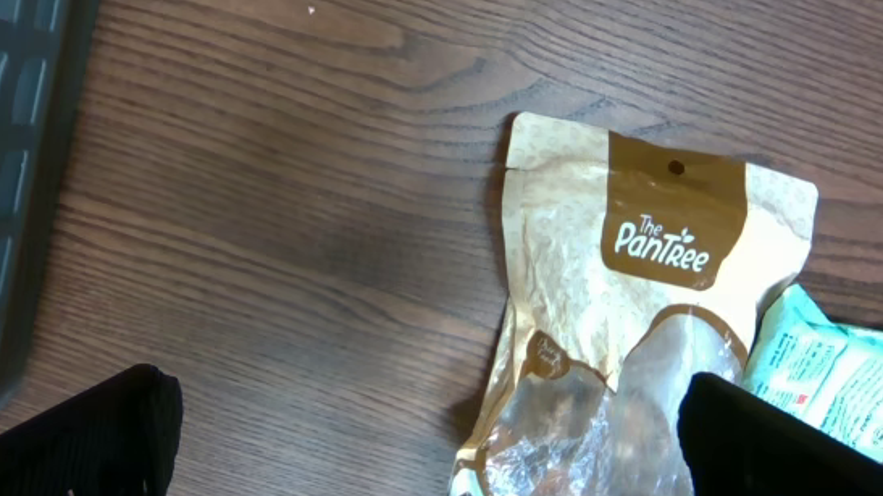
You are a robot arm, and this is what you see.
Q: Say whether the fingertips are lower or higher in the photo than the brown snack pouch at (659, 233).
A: lower
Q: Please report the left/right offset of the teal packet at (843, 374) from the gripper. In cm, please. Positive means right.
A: 19.5
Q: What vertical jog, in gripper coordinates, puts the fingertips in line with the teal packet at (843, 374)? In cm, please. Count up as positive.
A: -10.1
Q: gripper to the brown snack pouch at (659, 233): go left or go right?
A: right
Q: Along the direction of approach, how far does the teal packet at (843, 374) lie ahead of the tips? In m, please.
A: 0.113
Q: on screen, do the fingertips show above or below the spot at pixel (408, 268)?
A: below
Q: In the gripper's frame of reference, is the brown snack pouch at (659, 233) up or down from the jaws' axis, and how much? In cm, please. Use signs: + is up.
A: -3.6
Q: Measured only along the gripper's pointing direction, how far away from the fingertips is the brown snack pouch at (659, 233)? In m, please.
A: 0.130
